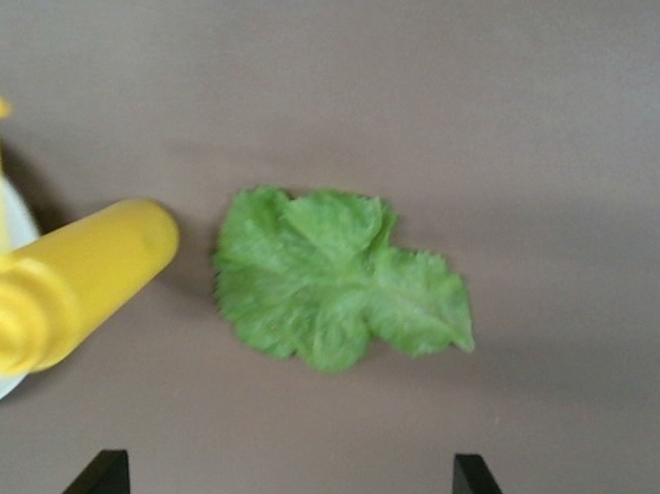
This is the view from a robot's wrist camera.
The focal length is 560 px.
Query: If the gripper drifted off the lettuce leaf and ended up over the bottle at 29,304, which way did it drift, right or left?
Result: left
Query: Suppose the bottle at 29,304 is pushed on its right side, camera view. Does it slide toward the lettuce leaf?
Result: no
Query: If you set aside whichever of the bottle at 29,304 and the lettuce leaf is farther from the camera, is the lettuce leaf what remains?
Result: no
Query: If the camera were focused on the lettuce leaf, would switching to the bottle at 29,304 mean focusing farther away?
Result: no
